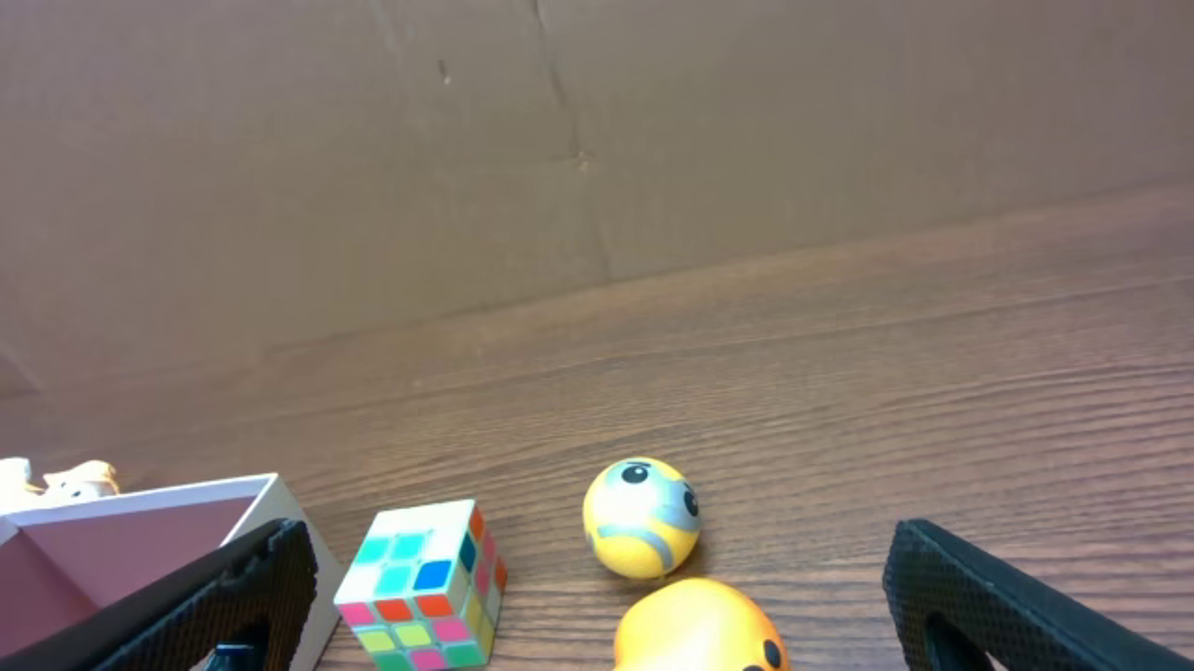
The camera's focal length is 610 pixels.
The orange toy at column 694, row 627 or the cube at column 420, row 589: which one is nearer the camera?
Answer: the orange toy
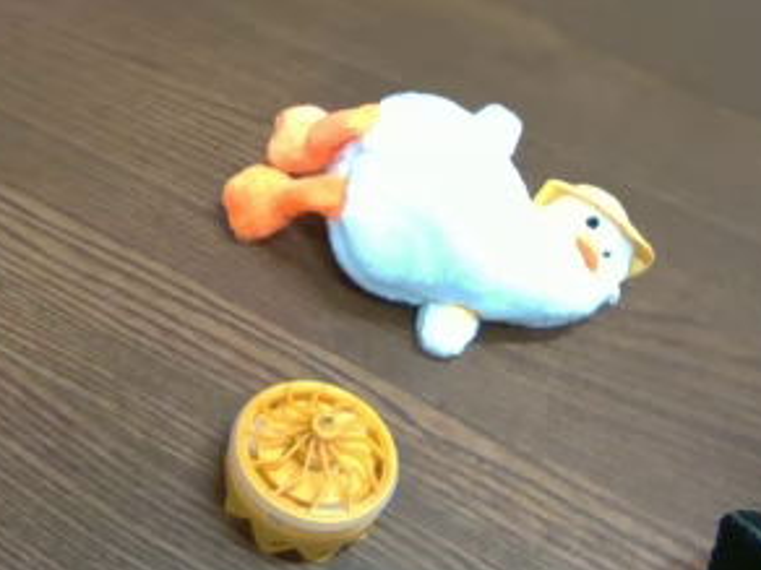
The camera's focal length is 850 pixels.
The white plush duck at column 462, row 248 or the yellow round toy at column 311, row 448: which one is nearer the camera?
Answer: the yellow round toy
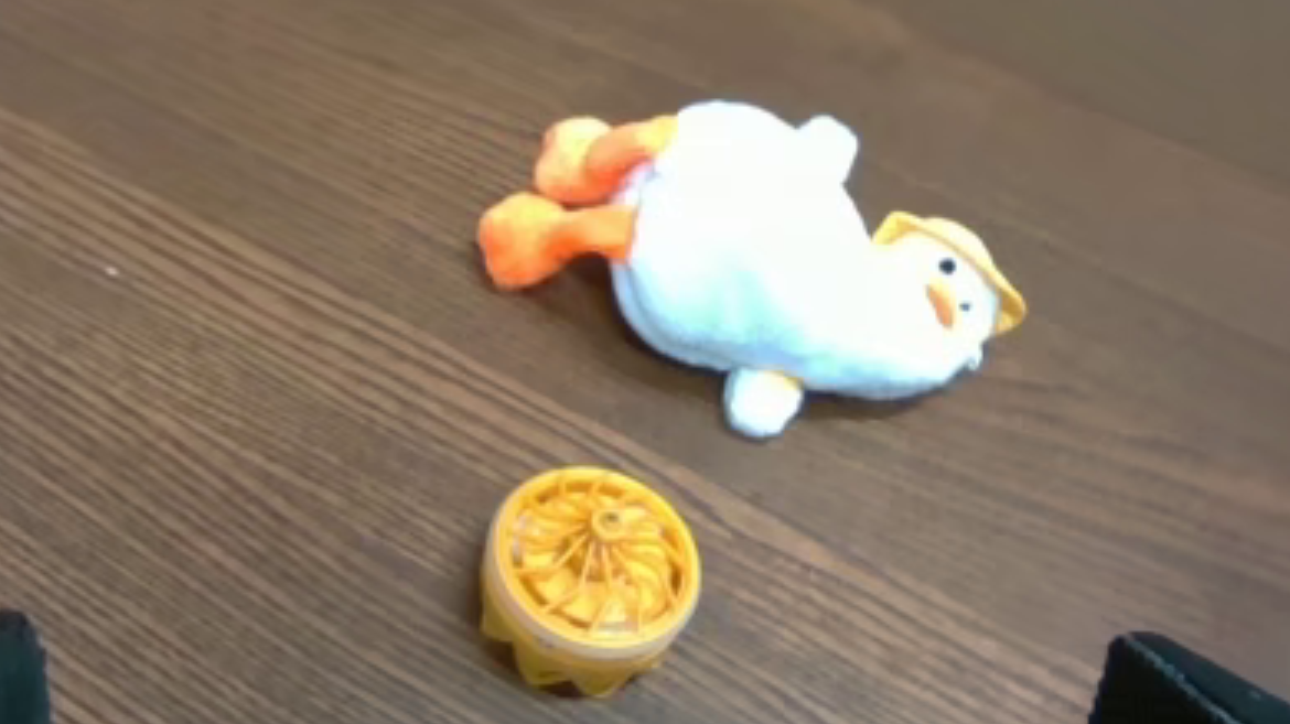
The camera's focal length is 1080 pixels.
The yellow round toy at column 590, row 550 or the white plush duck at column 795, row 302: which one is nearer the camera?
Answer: the yellow round toy
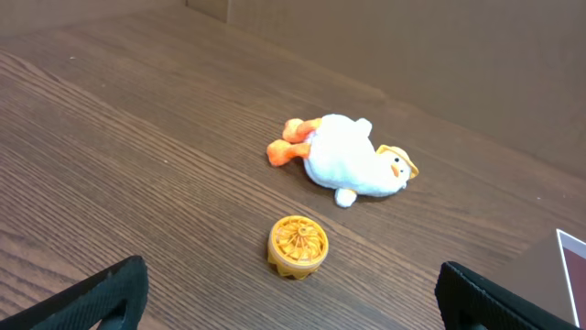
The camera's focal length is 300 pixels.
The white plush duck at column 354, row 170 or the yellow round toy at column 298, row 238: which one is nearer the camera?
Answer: the yellow round toy
